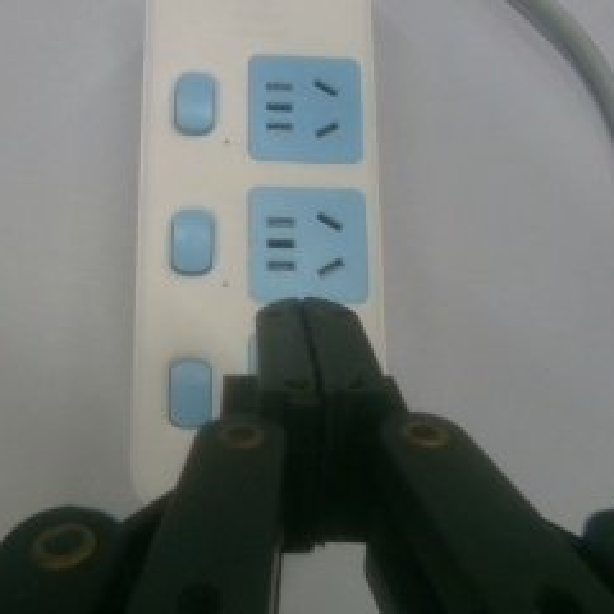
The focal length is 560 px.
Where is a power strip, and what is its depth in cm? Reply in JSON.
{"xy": [262, 193], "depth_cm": 16.3}
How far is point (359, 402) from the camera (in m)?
0.082
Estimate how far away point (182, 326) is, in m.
0.155
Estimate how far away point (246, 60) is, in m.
0.169
